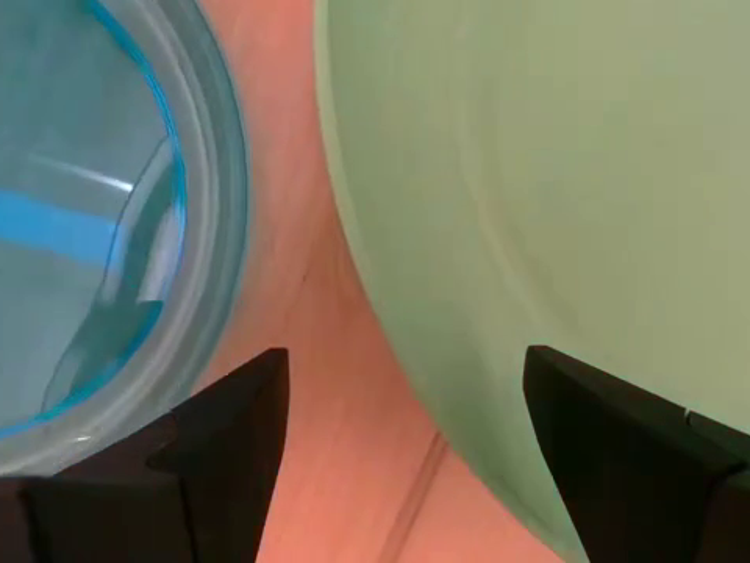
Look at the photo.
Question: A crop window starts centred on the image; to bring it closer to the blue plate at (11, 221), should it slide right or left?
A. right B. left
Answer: B.

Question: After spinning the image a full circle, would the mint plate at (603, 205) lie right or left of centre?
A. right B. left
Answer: A.

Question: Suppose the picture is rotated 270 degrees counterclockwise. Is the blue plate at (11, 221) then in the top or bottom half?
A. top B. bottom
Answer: A.

